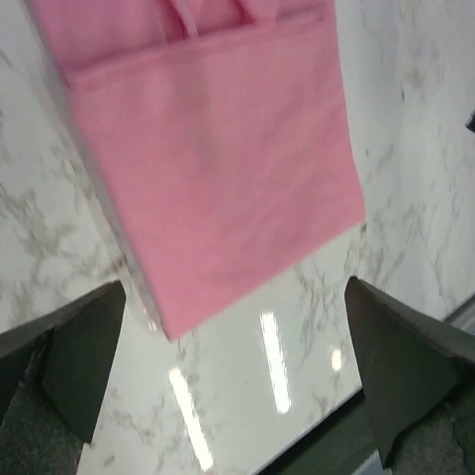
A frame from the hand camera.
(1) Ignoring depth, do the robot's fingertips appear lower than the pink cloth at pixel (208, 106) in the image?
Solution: yes
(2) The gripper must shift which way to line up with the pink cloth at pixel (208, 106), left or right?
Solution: left
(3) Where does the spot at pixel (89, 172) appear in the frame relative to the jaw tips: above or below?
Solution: above
